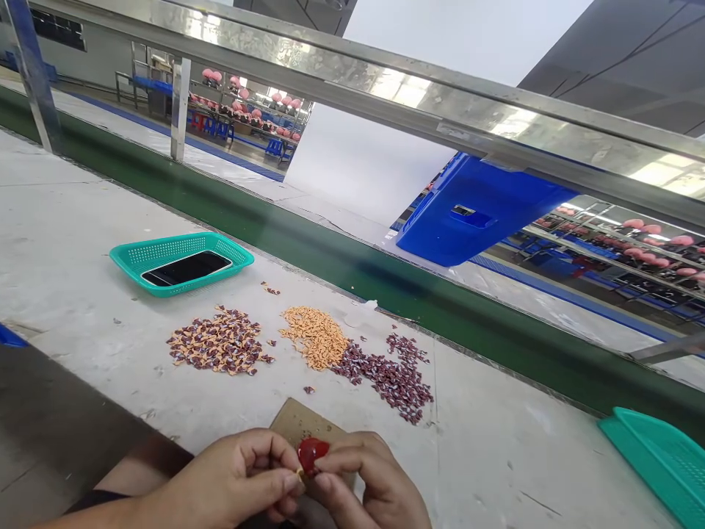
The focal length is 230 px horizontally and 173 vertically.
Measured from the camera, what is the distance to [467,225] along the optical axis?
1.039m

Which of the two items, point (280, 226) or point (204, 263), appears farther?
point (204, 263)

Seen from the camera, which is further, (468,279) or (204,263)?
(468,279)

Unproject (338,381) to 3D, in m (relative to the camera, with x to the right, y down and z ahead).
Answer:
(-0.024, 0.240, 0.367)

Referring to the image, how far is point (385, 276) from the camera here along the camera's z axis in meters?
0.760

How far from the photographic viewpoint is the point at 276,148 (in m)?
4.789

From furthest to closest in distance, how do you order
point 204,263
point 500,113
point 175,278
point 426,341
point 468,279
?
point 468,279, point 204,263, point 175,278, point 426,341, point 500,113

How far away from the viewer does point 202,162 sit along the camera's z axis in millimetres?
999

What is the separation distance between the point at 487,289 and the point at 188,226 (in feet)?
3.643

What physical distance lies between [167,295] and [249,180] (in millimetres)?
961

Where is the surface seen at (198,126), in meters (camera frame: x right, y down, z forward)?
(-3.166, -3.802, 4.226)

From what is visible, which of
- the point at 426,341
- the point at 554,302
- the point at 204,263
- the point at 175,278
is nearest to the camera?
the point at 426,341

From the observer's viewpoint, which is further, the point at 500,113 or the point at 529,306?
the point at 529,306

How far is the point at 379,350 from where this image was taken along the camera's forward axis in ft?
1.523

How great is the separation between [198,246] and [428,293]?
2.229 ft

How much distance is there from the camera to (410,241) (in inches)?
42.14

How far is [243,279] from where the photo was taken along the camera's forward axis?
44.9cm

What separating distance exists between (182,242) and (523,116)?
0.585 metres

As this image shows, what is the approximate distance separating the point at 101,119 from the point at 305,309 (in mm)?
1684

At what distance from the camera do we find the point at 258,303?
0.416 metres

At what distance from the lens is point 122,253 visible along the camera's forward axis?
1.029 ft

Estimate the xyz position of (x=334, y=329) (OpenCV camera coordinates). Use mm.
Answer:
(-36, 160, 436)

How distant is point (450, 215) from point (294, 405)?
3.137 ft
